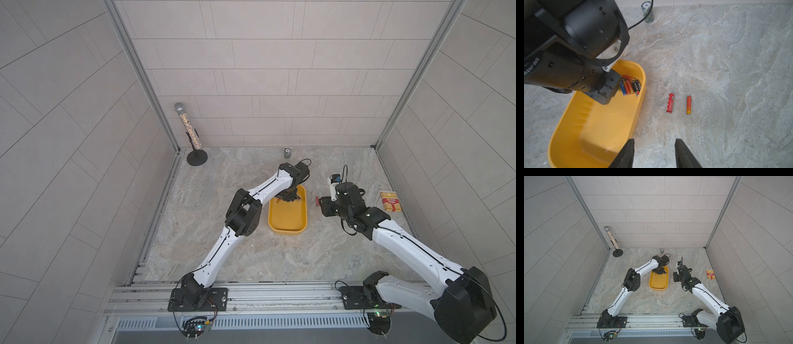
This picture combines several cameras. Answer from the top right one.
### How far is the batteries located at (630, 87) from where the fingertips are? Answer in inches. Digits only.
8.1

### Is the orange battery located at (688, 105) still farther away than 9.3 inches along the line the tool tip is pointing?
No

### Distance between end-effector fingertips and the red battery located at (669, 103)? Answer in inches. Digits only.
6.2

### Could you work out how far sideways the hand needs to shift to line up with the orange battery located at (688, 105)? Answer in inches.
right 3.4

